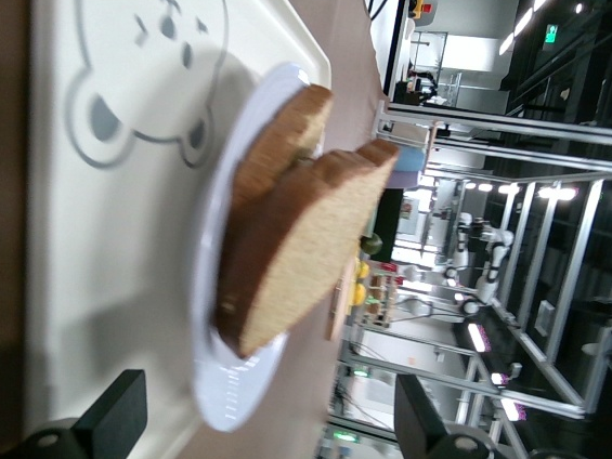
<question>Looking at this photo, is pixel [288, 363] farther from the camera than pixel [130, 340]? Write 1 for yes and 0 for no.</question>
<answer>1</answer>
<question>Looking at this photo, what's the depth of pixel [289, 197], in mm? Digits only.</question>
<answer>179</answer>
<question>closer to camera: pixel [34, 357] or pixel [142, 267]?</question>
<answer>pixel [34, 357]</answer>
